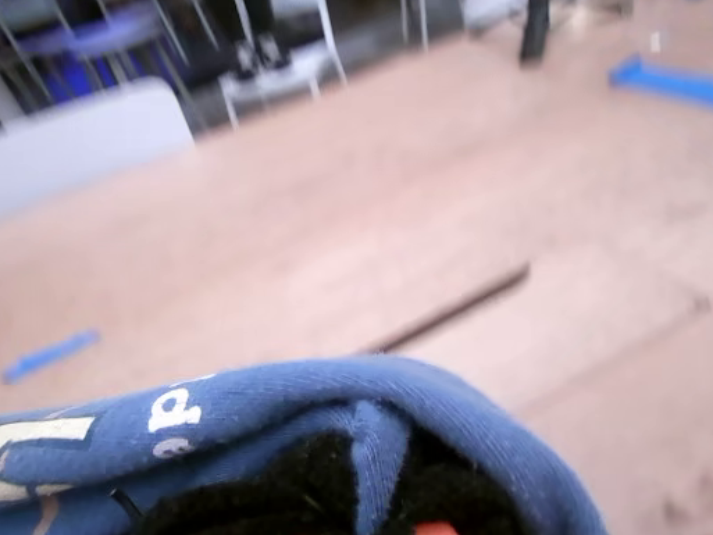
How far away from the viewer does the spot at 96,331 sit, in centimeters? 37.0 centimeters, roughly.
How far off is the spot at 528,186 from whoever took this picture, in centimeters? The depth is 39.6 centimeters.
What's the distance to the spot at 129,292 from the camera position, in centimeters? It's roughly 40.5 centimeters from the lens.
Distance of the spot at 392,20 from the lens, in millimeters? Looks like 3896 millimeters.
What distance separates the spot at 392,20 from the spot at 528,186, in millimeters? Around 4009 millimeters.
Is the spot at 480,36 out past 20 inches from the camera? Yes
